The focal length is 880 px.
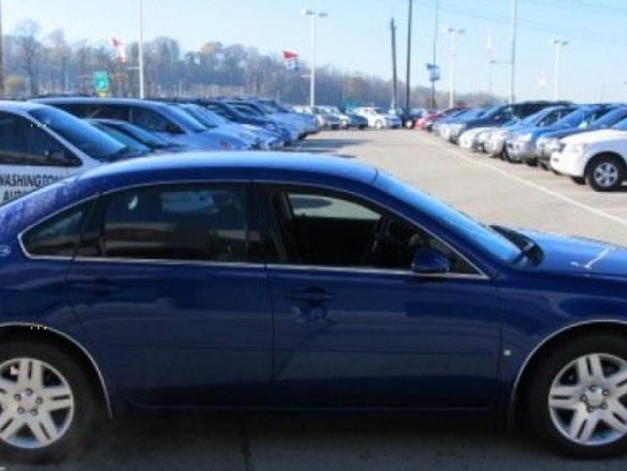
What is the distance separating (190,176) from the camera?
4454 millimetres

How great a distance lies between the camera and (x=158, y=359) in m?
4.26

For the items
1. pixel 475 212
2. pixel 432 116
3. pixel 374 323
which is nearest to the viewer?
pixel 374 323

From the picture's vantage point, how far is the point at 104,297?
14.0 ft

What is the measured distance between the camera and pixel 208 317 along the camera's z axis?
13.9 feet

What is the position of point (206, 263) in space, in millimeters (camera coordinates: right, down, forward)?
(-524, 140, 4315)

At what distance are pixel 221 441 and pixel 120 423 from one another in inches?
26.3

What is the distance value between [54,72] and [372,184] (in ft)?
237

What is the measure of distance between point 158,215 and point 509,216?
1025 centimetres

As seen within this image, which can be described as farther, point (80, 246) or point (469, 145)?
point (469, 145)

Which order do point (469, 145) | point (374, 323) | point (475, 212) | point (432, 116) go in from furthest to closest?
point (432, 116)
point (469, 145)
point (475, 212)
point (374, 323)

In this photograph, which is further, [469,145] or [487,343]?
[469,145]

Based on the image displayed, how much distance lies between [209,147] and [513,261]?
13.0 meters

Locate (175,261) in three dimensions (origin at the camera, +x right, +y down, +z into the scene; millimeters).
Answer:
(-679, 127, 4329)

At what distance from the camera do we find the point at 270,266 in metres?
4.31

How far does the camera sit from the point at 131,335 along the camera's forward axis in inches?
167

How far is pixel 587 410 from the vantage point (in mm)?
4393

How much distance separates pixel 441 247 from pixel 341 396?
886 millimetres

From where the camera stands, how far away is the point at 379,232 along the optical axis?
4.50m

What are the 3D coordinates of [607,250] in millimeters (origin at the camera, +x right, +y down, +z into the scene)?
(1724, 88, 5182)

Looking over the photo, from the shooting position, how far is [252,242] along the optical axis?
171 inches

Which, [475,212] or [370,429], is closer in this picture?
[370,429]

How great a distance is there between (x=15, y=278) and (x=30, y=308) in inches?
6.8
